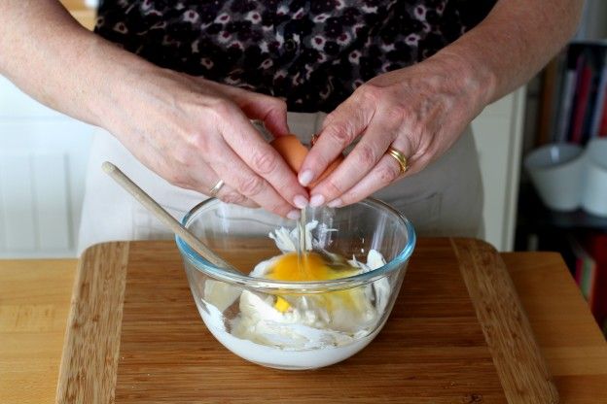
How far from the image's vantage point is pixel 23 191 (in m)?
1.98

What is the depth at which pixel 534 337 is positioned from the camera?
3.15 feet

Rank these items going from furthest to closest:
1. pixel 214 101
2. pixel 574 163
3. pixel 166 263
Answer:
pixel 574 163, pixel 166 263, pixel 214 101

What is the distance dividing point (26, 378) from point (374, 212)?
399 mm

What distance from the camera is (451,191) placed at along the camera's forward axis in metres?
1.20

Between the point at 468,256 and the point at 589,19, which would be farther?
the point at 589,19

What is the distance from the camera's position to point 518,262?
1149 millimetres

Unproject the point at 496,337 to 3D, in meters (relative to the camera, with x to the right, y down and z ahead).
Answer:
(0.20, 0.14, 0.95)

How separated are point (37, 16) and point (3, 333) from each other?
339mm

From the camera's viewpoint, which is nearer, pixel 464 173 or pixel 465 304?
pixel 465 304

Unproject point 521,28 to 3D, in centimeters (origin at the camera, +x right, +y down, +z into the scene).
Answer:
(26, -21, 110)

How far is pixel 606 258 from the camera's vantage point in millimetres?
2135

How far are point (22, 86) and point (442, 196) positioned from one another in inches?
20.9

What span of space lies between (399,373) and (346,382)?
53 millimetres

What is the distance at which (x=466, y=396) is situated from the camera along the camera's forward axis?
34.0 inches

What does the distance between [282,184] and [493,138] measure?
1135 millimetres

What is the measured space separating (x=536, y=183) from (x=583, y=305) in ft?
3.69

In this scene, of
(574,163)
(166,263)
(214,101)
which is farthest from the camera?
(574,163)

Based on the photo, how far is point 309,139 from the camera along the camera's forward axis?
1.10m

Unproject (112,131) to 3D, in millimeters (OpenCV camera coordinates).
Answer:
(-197, -73, 961)

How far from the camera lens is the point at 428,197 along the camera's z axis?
1.18 metres

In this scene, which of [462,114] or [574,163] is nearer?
[462,114]

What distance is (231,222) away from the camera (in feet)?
3.43
